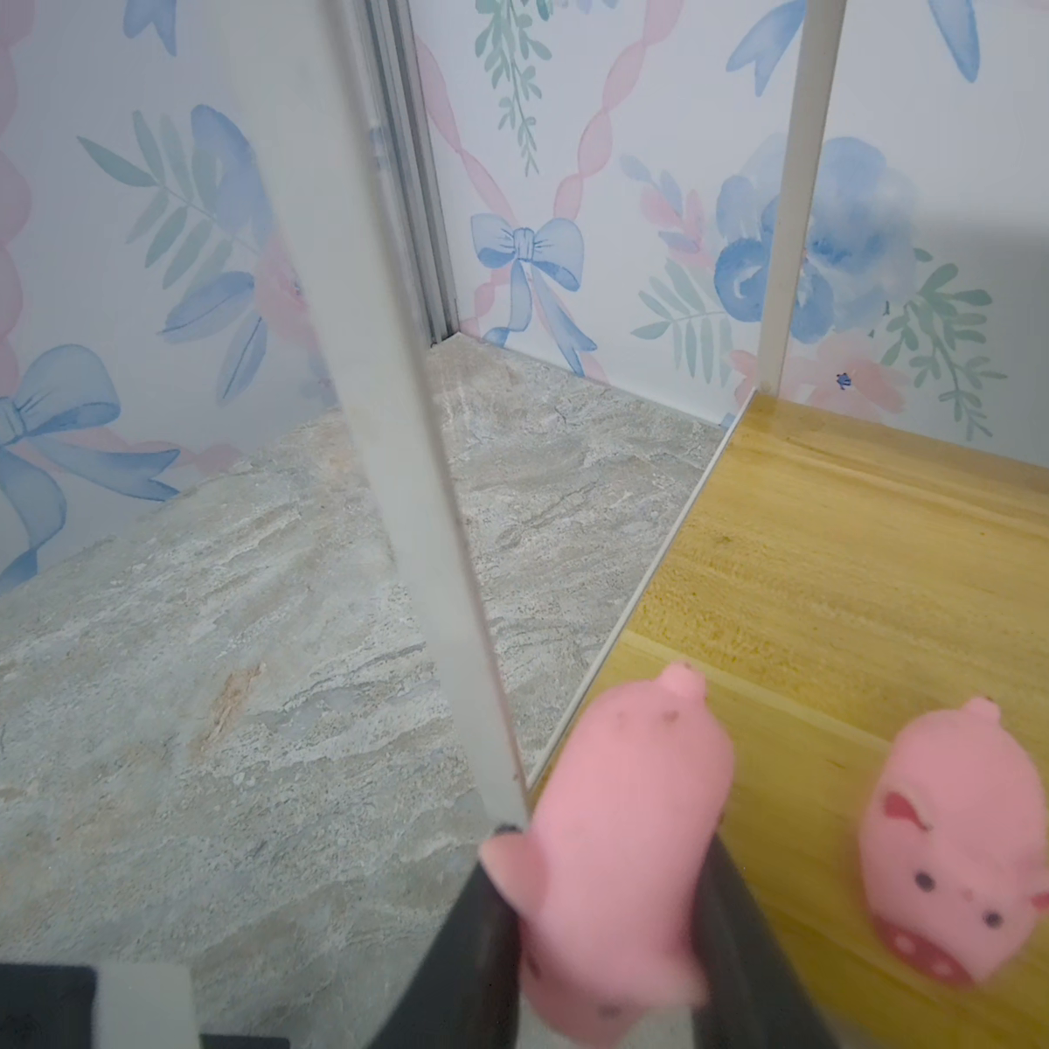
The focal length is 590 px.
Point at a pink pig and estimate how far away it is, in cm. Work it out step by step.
Position in the image: (961, 883)
Endpoints: (864, 886), (1046, 808)
Apparent size = sqrt((1046 - 864)^2 + (886 - 808)^2) = 198 px
Physical size: about 3.6 cm
Depth = focal length * physical size / apparent size = 590 * 3.6 / 198 = 10.7 cm
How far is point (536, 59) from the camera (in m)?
0.485
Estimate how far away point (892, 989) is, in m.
0.113
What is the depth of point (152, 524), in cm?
44.5
